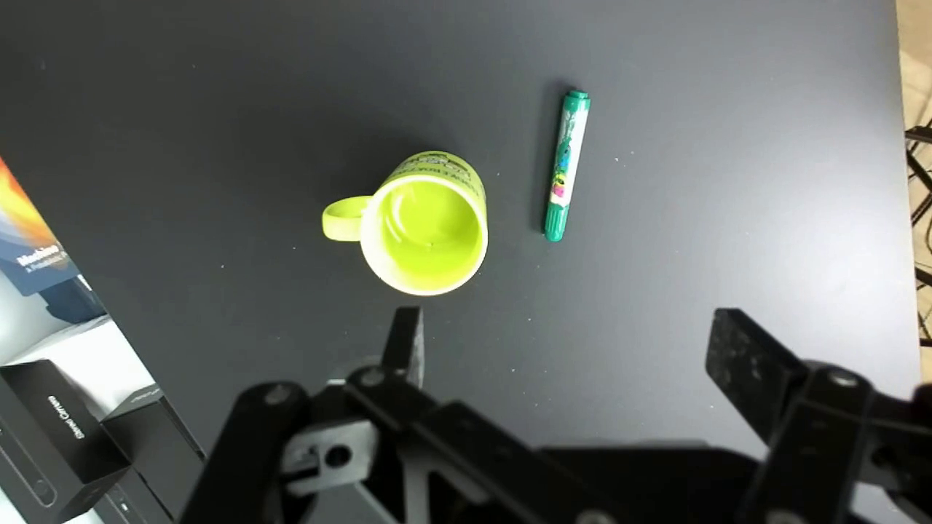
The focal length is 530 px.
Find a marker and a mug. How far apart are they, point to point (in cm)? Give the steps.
Marker: pixel (567, 166), depth ~ 41.5 cm
Mug: pixel (429, 236), depth ~ 45.3 cm
Gap in the image plane ~ 12.1 cm
Depth gap = 45.3 - 41.5 = 3.8 cm
Straight-line distance = sqrt(gap in the image plane**2 + depth gap**2) = sqrt(12.1**2 + 3.8**2) = 12.7 cm
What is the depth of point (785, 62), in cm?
39.9
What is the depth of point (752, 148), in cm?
42.3
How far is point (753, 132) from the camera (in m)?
0.42
